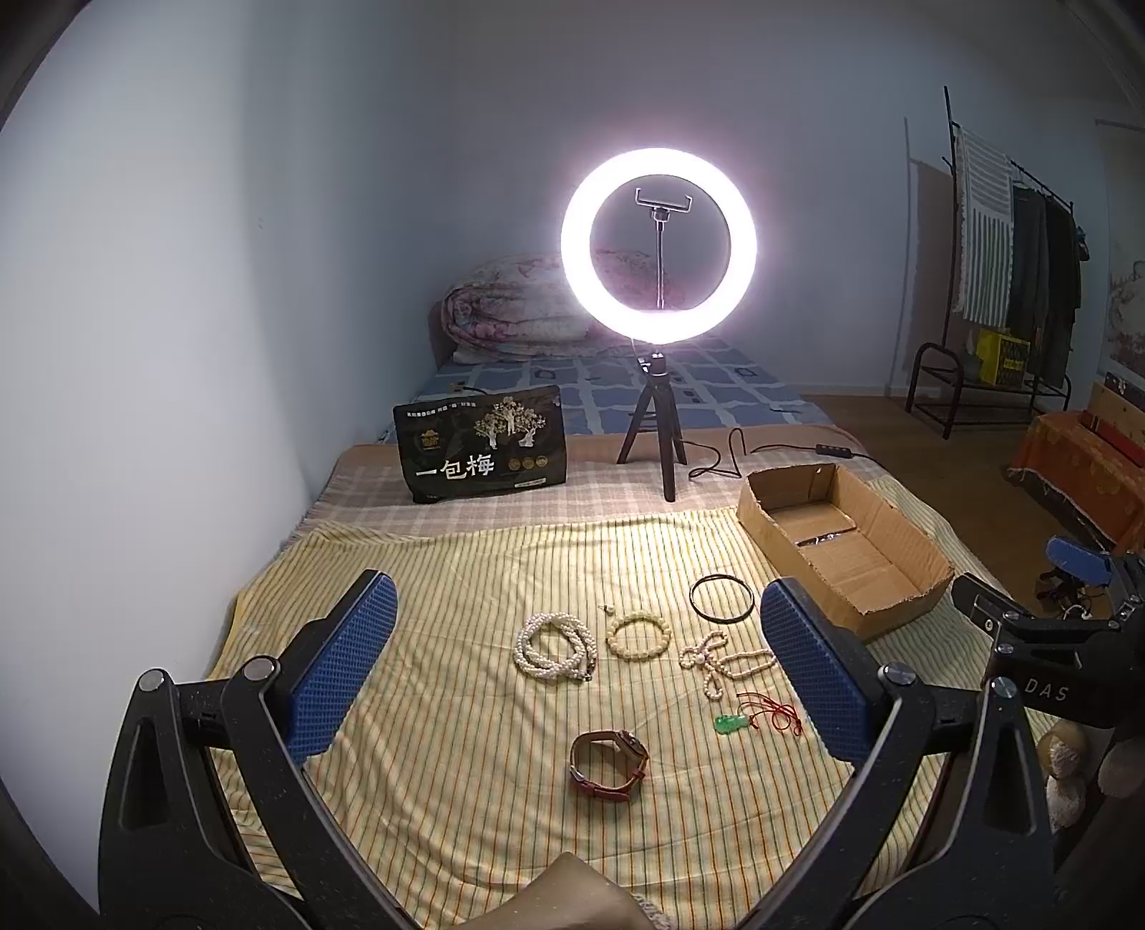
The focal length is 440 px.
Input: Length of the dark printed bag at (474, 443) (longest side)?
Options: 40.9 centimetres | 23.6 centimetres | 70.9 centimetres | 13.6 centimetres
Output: 23.6 centimetres
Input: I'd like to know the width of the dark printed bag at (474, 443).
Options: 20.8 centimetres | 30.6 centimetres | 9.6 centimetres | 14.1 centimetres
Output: 14.1 centimetres
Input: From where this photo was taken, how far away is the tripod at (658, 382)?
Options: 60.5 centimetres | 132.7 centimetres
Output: 60.5 centimetres
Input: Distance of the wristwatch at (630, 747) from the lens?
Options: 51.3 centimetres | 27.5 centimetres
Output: 27.5 centimetres
